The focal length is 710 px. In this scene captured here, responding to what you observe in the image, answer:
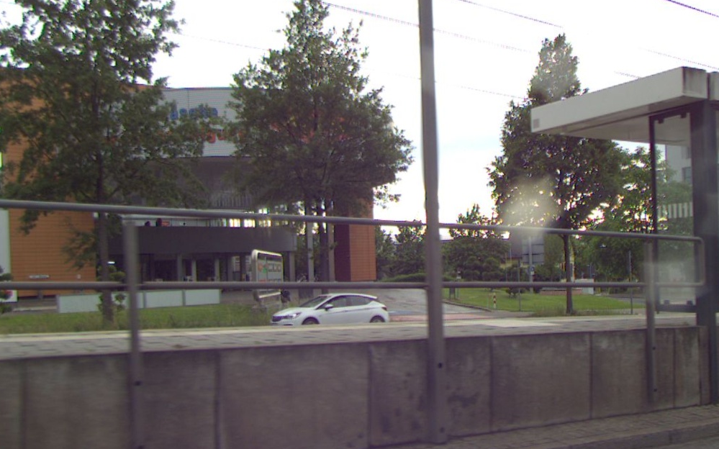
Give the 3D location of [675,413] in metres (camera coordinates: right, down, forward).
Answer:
(3.01, 1.73, 6.55)

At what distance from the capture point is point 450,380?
230 inches

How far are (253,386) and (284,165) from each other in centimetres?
2184

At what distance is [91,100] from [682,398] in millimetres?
20559

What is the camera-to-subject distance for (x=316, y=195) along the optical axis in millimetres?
28951

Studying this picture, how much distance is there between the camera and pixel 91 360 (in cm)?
449

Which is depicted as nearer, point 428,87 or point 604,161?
point 428,87

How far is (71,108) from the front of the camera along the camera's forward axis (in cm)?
2399

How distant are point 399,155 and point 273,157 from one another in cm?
543

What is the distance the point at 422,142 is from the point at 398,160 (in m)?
25.1

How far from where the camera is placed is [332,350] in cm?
530

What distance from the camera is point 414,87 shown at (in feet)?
18.8

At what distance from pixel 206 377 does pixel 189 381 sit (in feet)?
0.41

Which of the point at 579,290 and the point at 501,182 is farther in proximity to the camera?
the point at 579,290

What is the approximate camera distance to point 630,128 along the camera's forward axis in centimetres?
966

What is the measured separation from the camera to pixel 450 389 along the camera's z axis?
5.77 metres

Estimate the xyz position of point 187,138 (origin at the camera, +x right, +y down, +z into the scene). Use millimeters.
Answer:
(-6208, -2970, 26252)

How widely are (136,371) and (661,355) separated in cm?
519

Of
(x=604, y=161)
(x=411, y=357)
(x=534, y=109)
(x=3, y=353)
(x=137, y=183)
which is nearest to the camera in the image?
(x=3, y=353)

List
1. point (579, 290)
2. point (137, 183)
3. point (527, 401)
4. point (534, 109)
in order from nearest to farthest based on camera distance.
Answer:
1. point (527, 401)
2. point (534, 109)
3. point (137, 183)
4. point (579, 290)

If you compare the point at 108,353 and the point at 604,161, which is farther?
the point at 604,161

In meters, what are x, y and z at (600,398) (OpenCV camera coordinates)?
(2.32, 1.61, 6.63)

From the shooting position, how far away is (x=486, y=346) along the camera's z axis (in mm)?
5942
